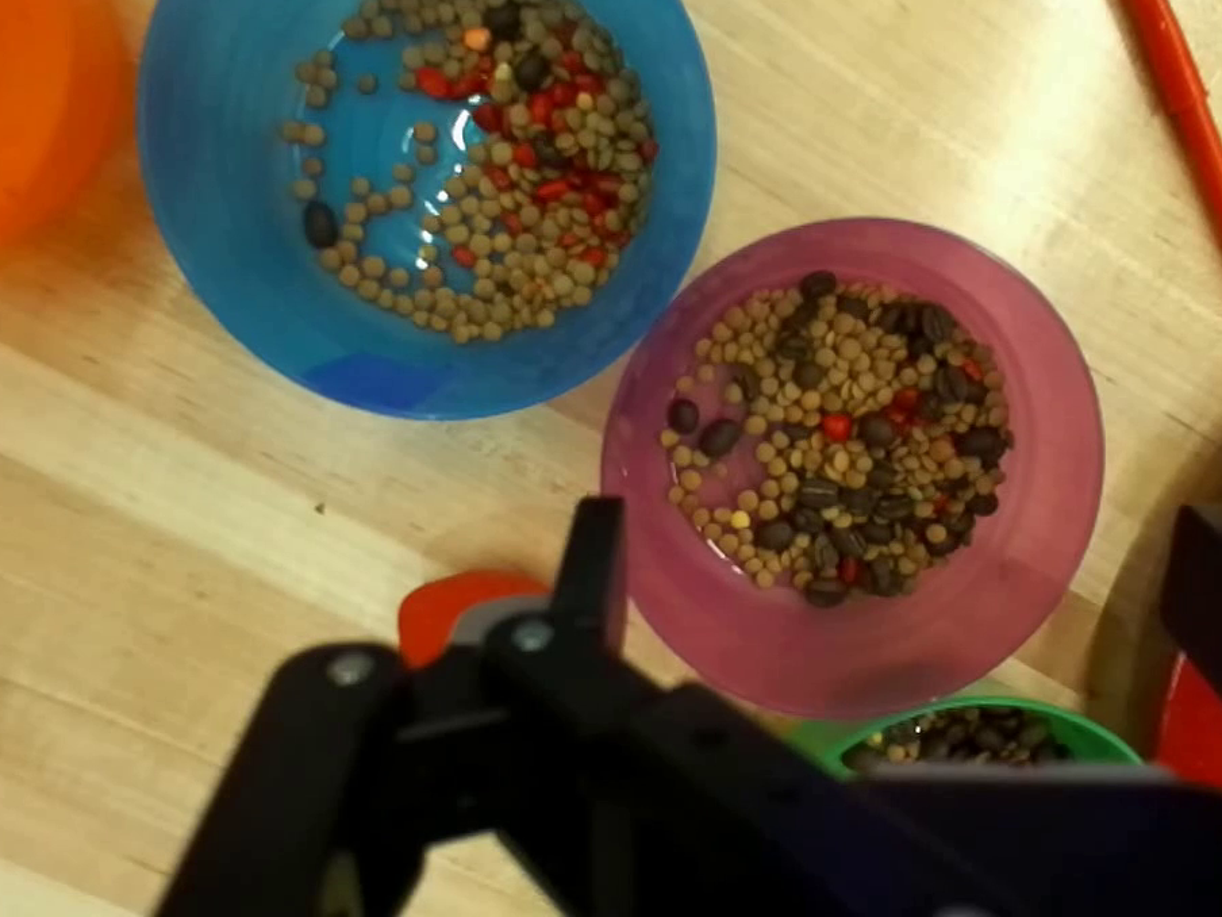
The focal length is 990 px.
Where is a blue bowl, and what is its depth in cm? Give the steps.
Position in the image: (257, 2)
Endpoints: (145, 181), (711, 181)
Span in pixels = 711 - 145 = 566 px
True span: about 11.9 cm
Depth = focal length * true span / span in pixels = 990 * 11.9 / 566 = 20.8 cm
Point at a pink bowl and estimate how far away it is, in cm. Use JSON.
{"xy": [863, 657], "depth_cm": 26.0}
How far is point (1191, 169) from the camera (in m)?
0.274
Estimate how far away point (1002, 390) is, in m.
0.264
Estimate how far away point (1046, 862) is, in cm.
8.4
